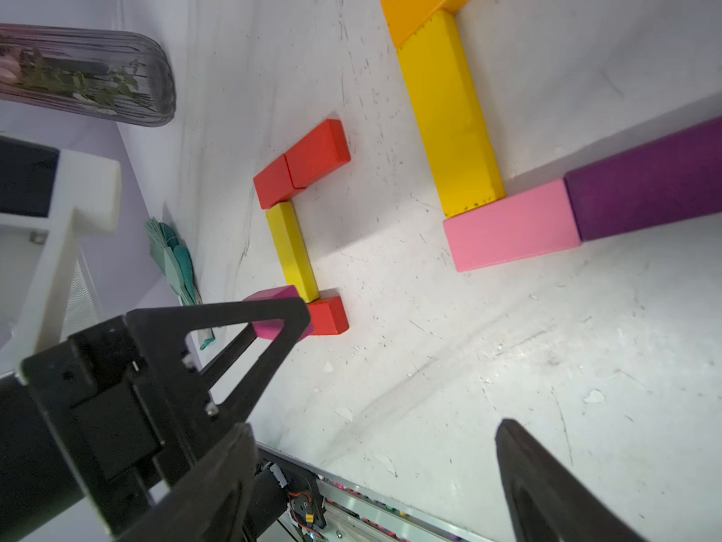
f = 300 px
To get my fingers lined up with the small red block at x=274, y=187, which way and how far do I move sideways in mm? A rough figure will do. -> left 91
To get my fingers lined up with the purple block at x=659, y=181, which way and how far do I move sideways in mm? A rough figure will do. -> right 103
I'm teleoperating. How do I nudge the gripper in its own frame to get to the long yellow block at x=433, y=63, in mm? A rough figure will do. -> right 29, up 104 and forward 116
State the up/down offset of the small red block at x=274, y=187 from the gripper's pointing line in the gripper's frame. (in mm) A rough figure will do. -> up 24
